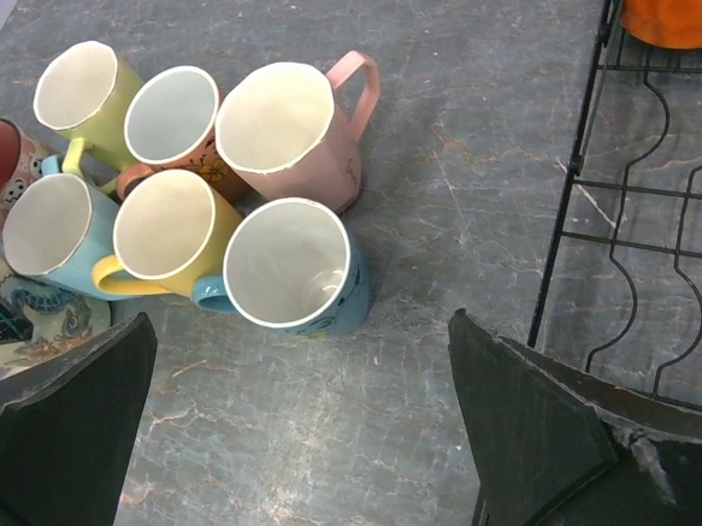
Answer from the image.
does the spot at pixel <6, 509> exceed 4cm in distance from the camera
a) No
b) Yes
b
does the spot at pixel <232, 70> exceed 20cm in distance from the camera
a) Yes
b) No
a
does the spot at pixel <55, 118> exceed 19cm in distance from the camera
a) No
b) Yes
b
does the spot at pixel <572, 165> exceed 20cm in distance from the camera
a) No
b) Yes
b
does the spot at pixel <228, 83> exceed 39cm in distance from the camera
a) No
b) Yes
b
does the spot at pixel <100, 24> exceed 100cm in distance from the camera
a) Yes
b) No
b
